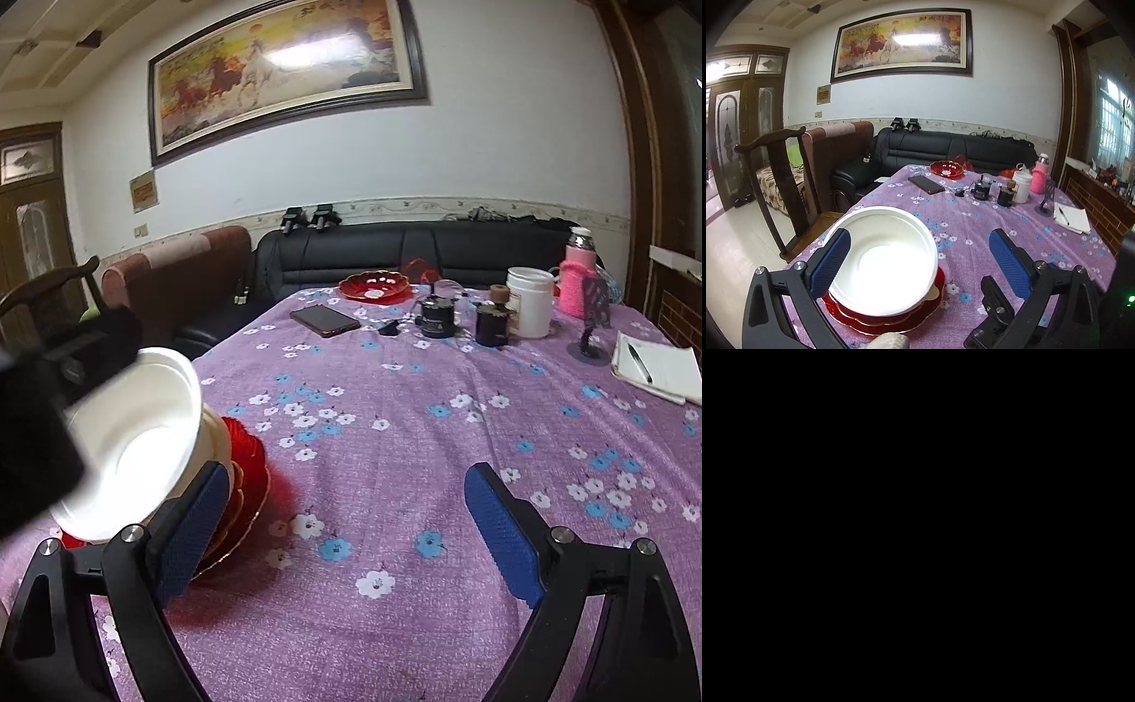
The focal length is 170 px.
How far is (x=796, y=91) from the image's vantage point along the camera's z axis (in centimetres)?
200.7

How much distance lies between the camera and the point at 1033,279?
0.055 metres

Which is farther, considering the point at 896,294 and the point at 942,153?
the point at 942,153

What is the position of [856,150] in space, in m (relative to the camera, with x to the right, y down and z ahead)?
(-0.678, -0.327, 1.662)

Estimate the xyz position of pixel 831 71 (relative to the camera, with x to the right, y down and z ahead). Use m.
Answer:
(-1.297, -1.608, 1.764)

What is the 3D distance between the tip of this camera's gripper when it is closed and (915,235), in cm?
10.3

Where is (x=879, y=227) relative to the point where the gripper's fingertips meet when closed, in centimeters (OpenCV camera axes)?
(-6.2, 3.7, 11.1)

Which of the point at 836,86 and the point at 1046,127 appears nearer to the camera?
the point at 1046,127

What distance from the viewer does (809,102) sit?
2031 millimetres

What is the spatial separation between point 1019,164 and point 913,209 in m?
1.441

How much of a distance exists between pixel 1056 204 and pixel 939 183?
548 millimetres

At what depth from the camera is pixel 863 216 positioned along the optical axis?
0.755 feet

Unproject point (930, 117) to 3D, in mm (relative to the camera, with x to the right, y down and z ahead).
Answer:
(121, -727, 1794)

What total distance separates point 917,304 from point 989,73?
2.048 meters

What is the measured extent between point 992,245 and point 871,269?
0.608 feet

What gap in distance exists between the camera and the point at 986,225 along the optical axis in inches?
17.03

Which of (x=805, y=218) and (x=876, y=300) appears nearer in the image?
(x=876, y=300)

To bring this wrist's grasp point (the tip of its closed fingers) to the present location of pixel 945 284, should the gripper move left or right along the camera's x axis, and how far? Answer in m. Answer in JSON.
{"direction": "right", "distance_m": 0.047}

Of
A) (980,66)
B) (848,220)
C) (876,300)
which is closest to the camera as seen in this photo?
(876,300)

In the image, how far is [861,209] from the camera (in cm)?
22.9

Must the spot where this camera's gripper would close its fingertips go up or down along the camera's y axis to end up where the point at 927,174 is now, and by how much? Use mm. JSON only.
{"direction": "up", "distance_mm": 64}

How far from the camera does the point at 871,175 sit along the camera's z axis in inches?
60.50

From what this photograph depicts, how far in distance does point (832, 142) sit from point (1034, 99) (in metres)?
2.214

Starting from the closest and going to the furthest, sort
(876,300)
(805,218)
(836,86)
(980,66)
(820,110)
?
1. (876,300)
2. (805,218)
3. (980,66)
4. (836,86)
5. (820,110)

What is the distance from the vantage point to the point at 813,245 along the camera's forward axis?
0.297 meters

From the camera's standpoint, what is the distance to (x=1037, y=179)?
623mm

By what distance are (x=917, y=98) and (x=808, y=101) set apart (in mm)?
1868
